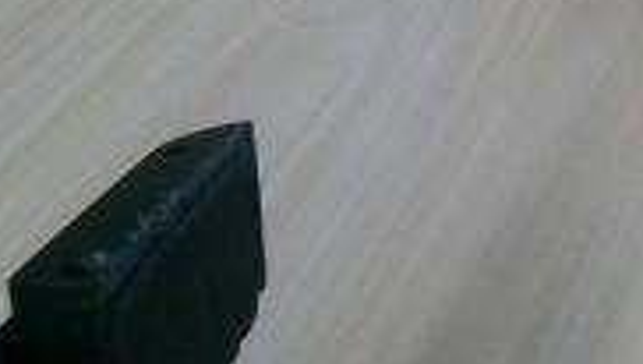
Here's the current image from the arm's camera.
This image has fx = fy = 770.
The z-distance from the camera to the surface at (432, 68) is 22.5 centimeters.
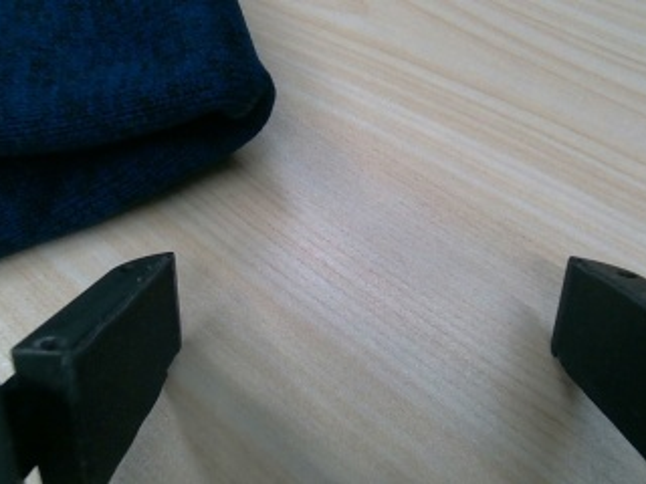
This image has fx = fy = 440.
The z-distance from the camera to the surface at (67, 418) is 5.1 centimeters.
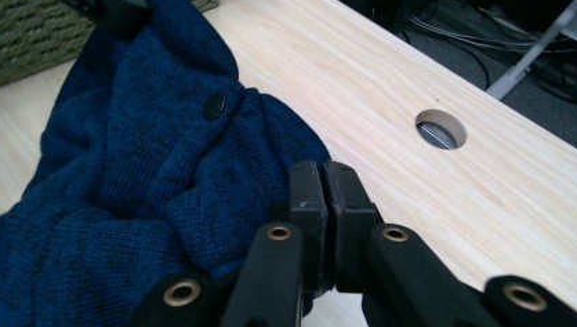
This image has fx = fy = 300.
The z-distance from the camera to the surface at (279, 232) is 6.9 centimeters.
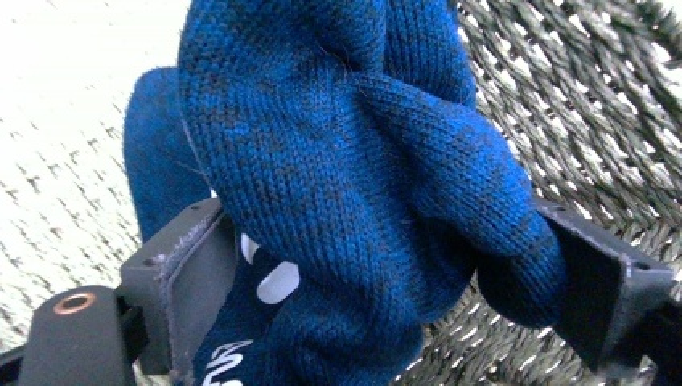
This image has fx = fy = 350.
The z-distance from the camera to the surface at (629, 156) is 12.3 centimeters.
